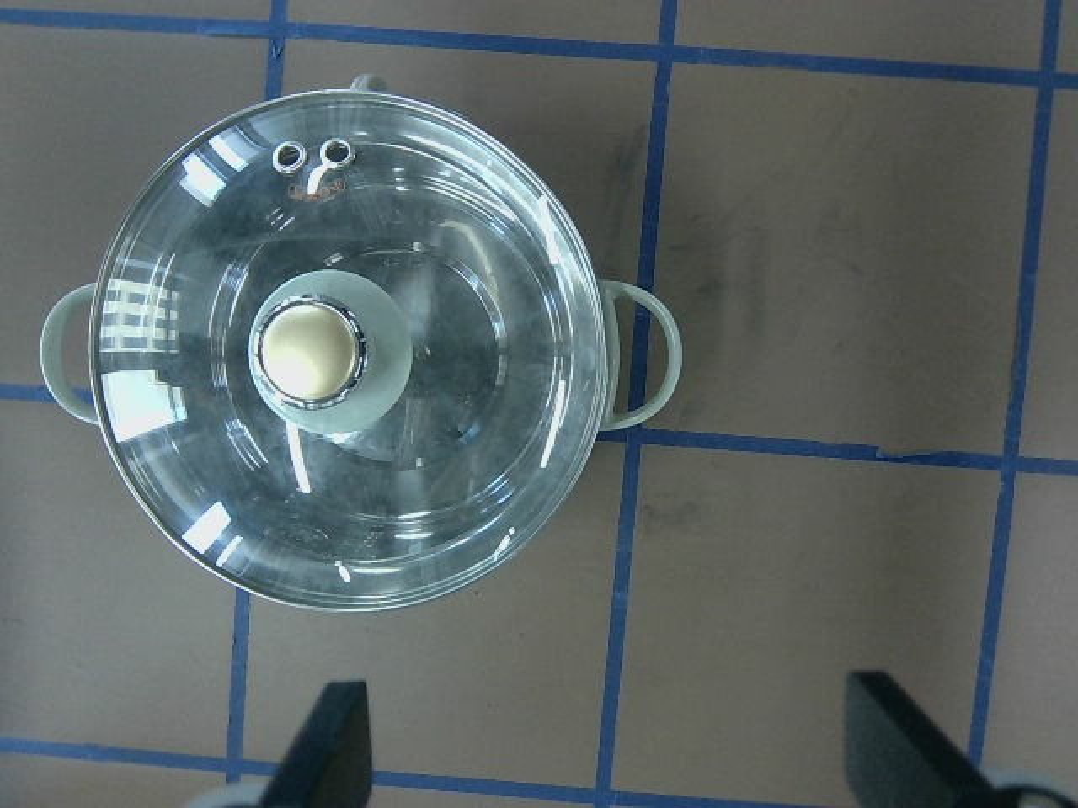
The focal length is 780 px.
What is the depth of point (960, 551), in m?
0.491
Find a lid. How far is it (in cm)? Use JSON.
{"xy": [349, 354], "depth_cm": 30.2}
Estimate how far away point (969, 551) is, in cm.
49.1
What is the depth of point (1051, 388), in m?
0.484
